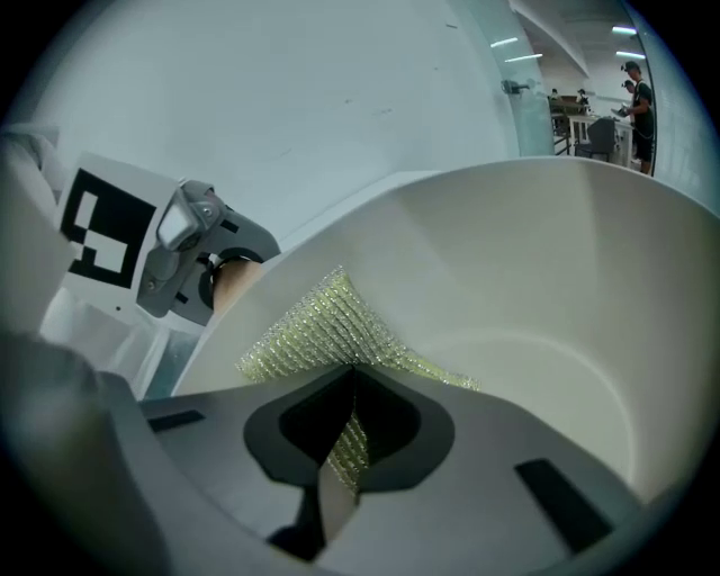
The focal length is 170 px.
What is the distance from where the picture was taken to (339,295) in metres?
0.12

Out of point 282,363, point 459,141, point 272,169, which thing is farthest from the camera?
point 459,141

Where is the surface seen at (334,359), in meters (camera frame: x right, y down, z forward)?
(-0.017, 0.054, 0.111)

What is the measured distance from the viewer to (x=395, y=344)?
116mm

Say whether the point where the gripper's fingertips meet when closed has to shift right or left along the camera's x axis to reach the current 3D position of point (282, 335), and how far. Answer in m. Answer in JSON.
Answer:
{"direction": "left", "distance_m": 0.047}

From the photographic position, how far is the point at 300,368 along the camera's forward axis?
0.11m

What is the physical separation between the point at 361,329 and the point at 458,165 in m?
0.89

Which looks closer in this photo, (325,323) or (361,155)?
(325,323)

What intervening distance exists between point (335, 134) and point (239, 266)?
0.58 meters

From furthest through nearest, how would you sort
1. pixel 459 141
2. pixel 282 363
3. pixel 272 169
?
pixel 459 141, pixel 272 169, pixel 282 363

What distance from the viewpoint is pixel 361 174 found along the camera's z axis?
0.55 m

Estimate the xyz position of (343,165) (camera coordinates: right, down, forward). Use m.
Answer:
(-0.052, -0.399, 0.518)

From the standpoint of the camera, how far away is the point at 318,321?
0.371ft

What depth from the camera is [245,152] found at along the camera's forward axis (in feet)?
1.30

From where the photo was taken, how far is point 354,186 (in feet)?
1.85

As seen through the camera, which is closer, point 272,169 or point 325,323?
point 325,323

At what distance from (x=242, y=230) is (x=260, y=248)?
22 millimetres

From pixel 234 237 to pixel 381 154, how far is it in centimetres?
62.4

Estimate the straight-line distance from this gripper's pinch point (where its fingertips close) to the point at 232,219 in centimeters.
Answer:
14.2

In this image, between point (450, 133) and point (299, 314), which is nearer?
point (299, 314)

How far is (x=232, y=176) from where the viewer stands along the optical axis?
1.362 feet

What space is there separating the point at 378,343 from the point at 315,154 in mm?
606

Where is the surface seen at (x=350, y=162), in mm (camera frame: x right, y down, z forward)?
(-29, -414, 519)

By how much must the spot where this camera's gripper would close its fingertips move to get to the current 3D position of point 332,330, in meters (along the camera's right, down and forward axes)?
(-0.011, -0.020, 0.007)

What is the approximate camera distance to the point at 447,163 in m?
0.61

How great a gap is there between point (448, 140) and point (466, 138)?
12.5 cm
